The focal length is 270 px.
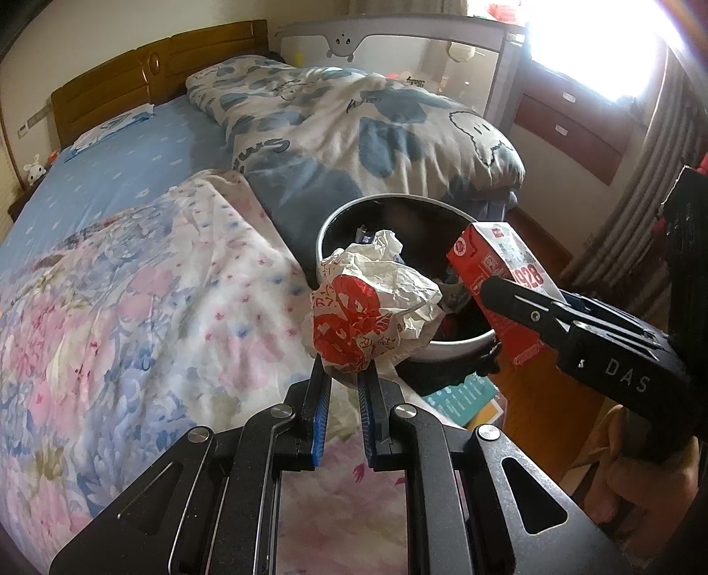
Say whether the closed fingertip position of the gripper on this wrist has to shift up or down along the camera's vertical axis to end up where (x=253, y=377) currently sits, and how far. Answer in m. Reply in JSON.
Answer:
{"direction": "down", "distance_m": 0.027}

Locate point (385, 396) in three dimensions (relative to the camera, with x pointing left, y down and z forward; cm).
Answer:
(-1.5, 3.6, 8.6)

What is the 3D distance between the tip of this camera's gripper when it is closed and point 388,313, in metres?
0.043

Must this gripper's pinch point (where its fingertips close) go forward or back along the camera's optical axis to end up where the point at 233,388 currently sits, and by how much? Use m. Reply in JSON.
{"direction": "forward", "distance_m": 0.043}

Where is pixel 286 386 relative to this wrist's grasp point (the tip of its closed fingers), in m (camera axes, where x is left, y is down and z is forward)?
(0.037, 0.031, 0.046)

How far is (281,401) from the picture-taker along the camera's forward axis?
170 millimetres

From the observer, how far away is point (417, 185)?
0.367m

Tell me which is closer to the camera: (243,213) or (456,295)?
(456,295)

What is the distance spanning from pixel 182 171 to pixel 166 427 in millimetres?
637

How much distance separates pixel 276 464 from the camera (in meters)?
0.066

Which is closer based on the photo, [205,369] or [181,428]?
[181,428]

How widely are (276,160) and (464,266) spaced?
1.032ft

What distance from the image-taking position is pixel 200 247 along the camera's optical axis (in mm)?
264

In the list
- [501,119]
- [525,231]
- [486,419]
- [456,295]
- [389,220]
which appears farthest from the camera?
[525,231]

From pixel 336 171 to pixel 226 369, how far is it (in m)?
0.279

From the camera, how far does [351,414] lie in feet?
0.545

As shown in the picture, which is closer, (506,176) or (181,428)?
(181,428)

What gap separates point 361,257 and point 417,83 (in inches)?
39.87

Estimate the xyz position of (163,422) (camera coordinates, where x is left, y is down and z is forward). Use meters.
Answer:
(0.129, 0.096, 0.151)

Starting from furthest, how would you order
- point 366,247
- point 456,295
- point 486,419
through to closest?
point 486,419
point 456,295
point 366,247

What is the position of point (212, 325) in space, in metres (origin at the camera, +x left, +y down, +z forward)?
(0.105, 0.028, 0.205)

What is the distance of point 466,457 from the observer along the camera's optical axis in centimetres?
6.3

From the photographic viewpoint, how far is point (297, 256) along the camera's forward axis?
0.321 m

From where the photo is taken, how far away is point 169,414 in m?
0.155

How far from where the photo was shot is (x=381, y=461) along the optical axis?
0.065m

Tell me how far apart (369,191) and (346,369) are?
0.287 m

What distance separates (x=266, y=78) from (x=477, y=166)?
114.1 cm
